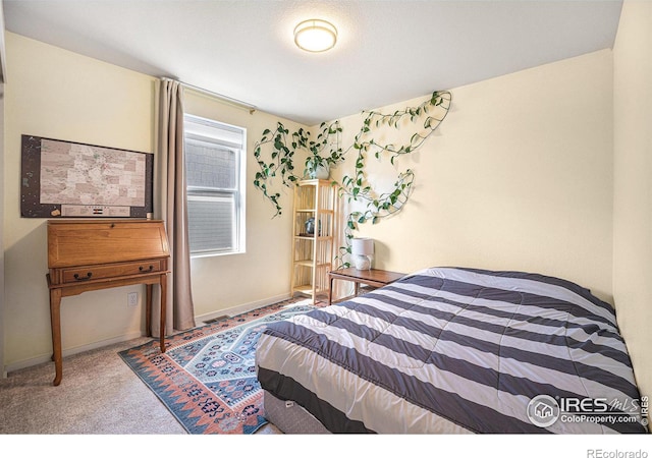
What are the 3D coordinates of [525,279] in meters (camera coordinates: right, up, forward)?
(1.52, -0.38, 2.23)

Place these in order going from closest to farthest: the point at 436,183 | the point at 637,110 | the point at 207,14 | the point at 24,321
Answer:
the point at 637,110 → the point at 207,14 → the point at 24,321 → the point at 436,183

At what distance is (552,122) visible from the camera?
7.63 ft

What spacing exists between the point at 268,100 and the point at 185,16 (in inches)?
54.5

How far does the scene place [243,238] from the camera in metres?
3.47

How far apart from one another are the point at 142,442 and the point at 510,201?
2.89m

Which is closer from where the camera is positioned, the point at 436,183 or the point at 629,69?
the point at 629,69

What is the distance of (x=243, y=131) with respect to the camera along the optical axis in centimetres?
341

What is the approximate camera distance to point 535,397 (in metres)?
0.98

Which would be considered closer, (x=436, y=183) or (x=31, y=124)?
(x=31, y=124)

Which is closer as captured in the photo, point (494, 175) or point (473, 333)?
point (473, 333)

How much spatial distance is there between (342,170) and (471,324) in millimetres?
2577

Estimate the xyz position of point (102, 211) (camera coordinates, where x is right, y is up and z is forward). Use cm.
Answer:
(-185, 15, 242)

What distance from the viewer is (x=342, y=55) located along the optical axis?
225 centimetres

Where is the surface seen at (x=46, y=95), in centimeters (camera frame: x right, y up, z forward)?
(-207, 99, 217)

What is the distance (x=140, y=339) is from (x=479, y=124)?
3.64 m

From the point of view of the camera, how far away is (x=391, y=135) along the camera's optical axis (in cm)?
332

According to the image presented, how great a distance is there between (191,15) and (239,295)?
8.74ft

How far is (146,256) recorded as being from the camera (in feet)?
7.48

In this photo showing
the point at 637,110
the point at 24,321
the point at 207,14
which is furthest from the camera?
the point at 24,321

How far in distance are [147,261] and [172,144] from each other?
1.10m

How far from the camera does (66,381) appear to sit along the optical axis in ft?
6.40

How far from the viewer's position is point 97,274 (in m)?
2.04
